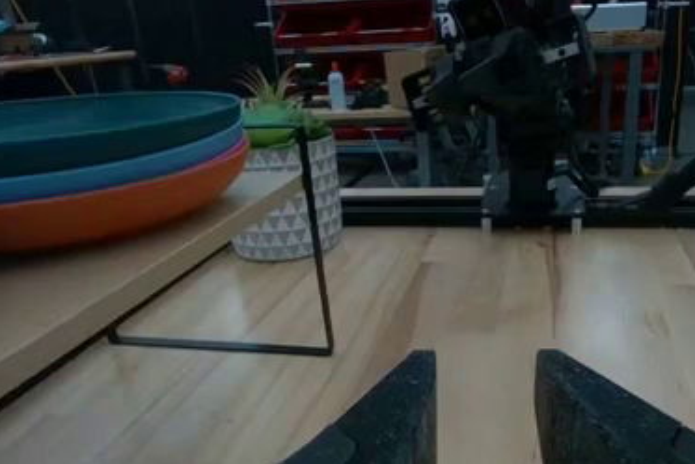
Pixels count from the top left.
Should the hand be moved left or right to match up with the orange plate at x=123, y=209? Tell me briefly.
Confirmed: left.

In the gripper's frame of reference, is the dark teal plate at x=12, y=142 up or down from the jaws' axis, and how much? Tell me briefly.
Just 0.9 inches up.

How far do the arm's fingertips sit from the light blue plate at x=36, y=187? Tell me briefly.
Estimated at 9.2 inches.

